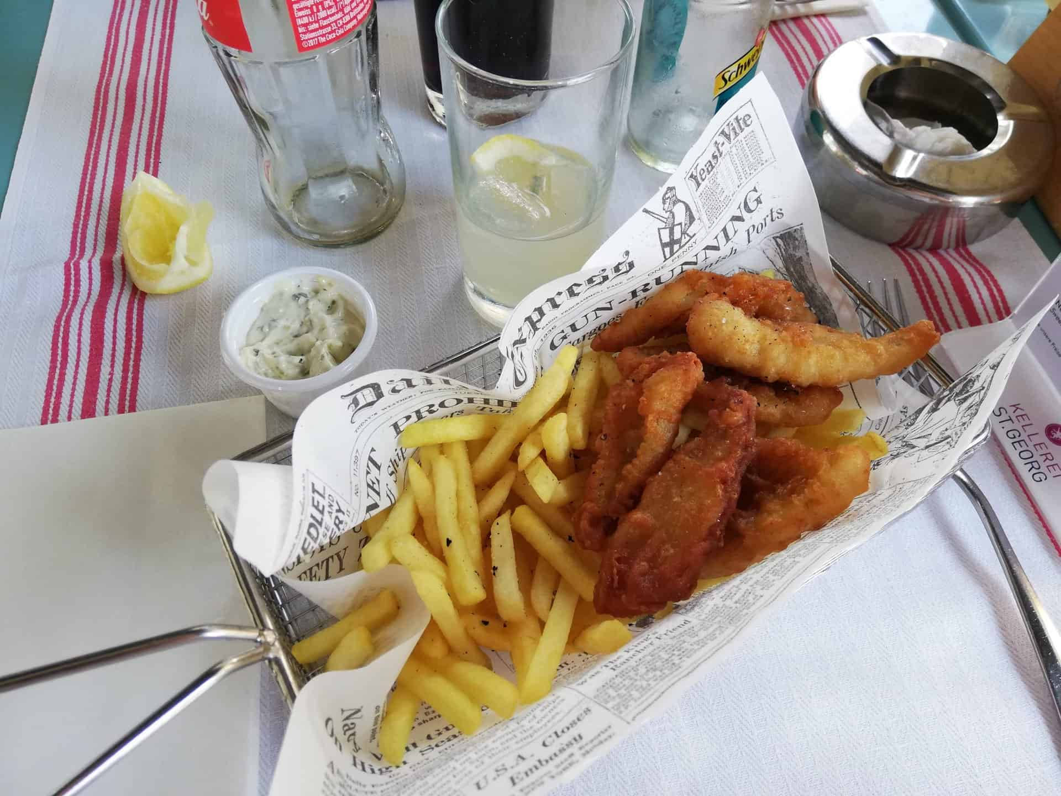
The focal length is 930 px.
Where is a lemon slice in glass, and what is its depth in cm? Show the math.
Pixel: (530, 185)
Edges: (472, 167), (592, 199)
Size in the image = √((592 − 472)² + (199 − 167)²) = 124 px
Real size ≈ 4.7 cm
Depth = focal length × real size / size in the image = 930 × 4.7 / 124 = 35.2 cm
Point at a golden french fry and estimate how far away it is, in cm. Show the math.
Pixel: (454, 537)
Edges: (439, 456), (469, 603)
Size in the image = √((469 − 439)² + (603 − 456)²) = 150 px
Real size ≈ 4.4 cm
Depth = focal length × real size / size in the image = 930 × 4.4 / 150 = 27.3 cm
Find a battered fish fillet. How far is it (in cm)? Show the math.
Pixel: (799, 347)
Edges: (689, 336), (920, 358)
Size in the image = √((920 − 689)² + (358 − 336)²) = 232 px
Real size ≈ 7.4 cm
Depth = focal length × real size / size in the image = 930 × 7.4 / 232 = 29.7 cm
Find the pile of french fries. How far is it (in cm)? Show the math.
Pixel: (492, 554)
Edges: (382, 754), (615, 367)
Size in the image = √((615 − 382)² + (754 − 367)²) = 452 px
Real size ≈ 13.7 cm
Depth = focal length × real size / size in the image = 930 × 13.7 / 452 = 28.2 cm
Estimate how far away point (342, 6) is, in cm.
33.5
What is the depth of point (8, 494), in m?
0.333
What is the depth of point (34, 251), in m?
0.404
